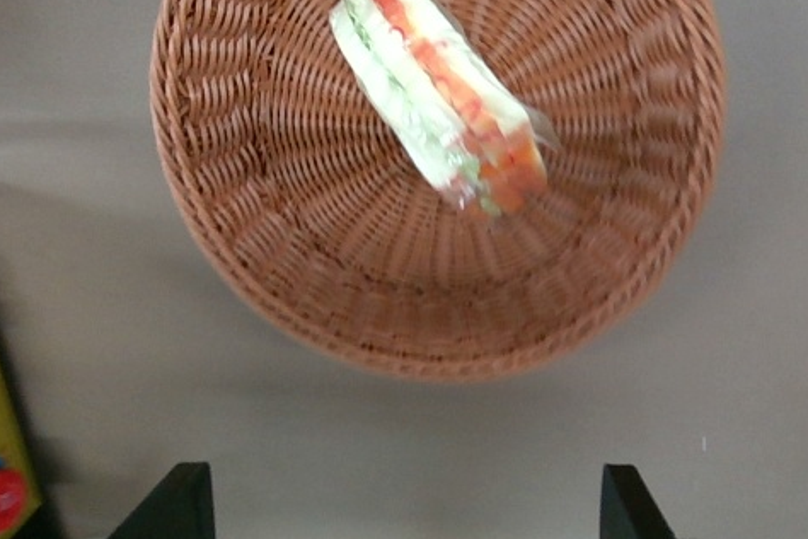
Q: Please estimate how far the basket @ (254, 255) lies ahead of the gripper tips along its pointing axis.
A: Approx. 22.3 centimeters
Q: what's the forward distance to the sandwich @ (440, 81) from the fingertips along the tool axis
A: Approx. 13.1 centimeters
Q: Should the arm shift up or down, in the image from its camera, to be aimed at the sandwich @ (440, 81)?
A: Up
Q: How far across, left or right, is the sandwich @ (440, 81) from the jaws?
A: 0.4 centimeters to the right
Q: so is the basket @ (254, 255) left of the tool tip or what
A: Yes
